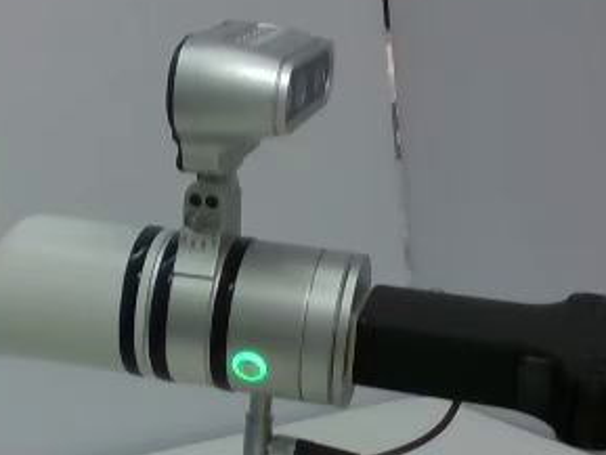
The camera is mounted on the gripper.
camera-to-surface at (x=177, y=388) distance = 92.6 cm
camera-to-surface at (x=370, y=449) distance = 86.6 cm
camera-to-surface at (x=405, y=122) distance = 97.3 cm
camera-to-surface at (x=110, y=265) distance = 45.0 cm
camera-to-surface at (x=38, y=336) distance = 45.6 cm
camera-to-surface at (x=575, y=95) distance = 79.2 cm
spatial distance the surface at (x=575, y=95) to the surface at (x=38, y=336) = 44.0 cm
